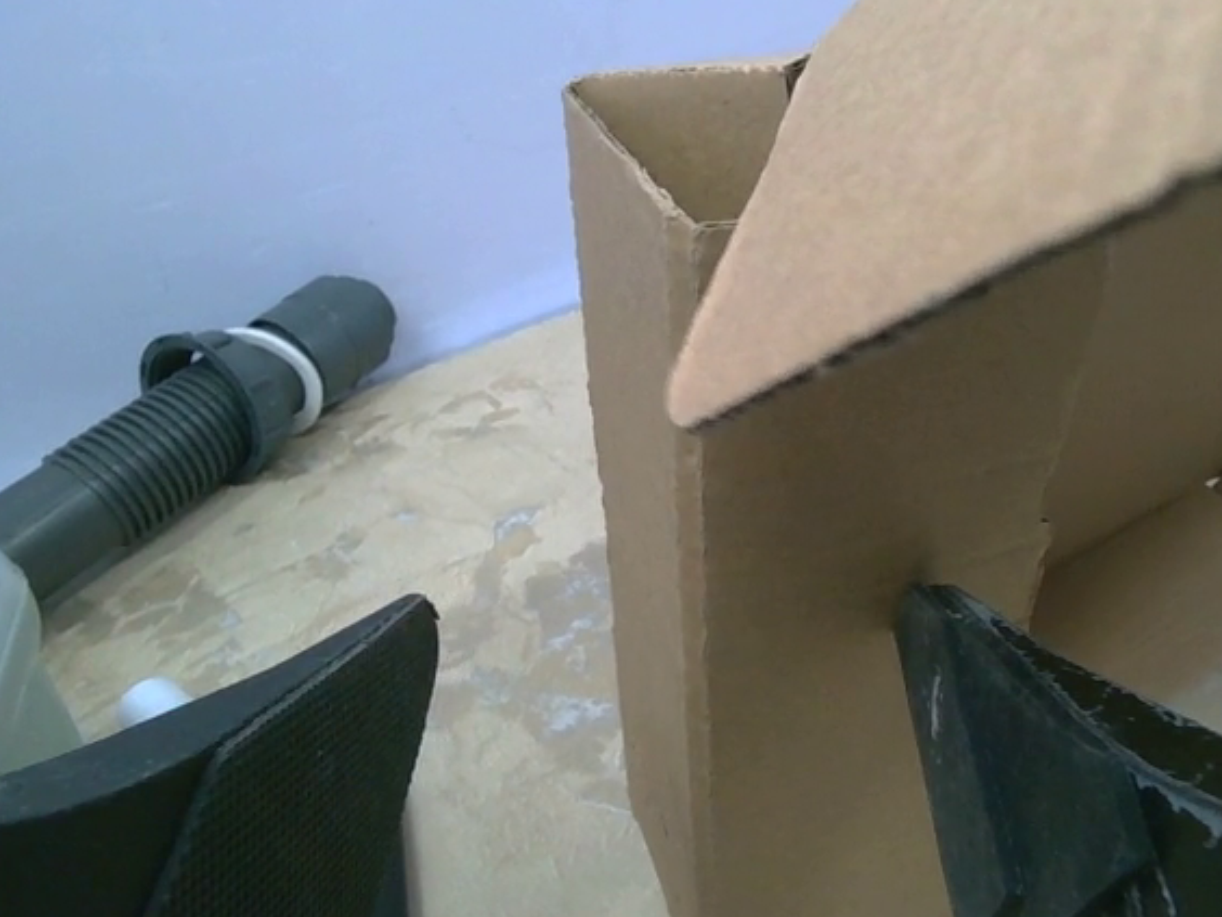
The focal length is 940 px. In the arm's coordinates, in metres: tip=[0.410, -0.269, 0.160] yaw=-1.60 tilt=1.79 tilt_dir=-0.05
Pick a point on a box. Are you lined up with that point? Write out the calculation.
Box: at (1097, 280)
Where the gripper would land if lowered vertically: (682, 600)
Gap right in the image ≈ 0.063 m
Gap up in the image ≈ 0.011 m
Image right, in the arm's axes = (cos(yaw), sin(yaw)) = (cos(-1.60), sin(-1.60)) = (-0.029, -1.000)
Image up, in the arm's axes = (-sin(yaw), cos(yaw)) = (1.000, -0.029)
Move = gap right × image right + gap up × image up = 0.063 × (-0.029, -1.000) + 0.011 × (1.000, -0.029) = (0.009, -0.063) m
Goal = tip + move = (0.410, -0.269) + (0.009, -0.063) = (0.419, -0.332) m
Length of the move = √(0.009² + (-0.063)²) = 0.064 m
Lined up (within 0.02 m)? 0.064 ≥ 0.02, so no
